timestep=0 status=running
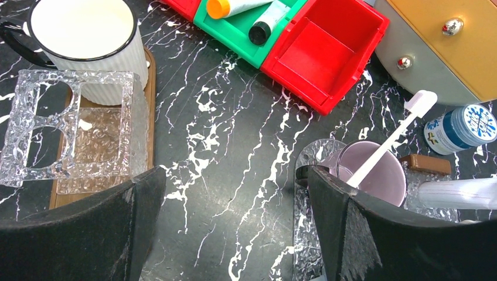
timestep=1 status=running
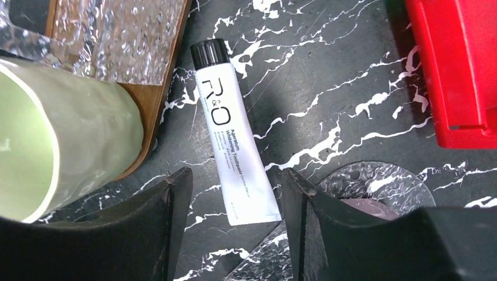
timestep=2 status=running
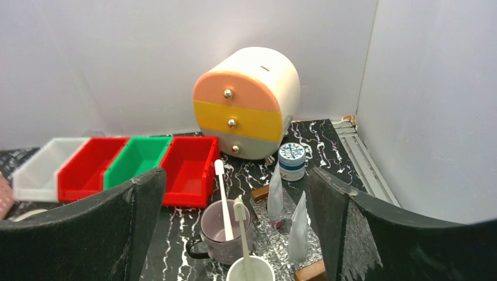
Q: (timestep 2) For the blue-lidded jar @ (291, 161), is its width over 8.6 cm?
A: No.
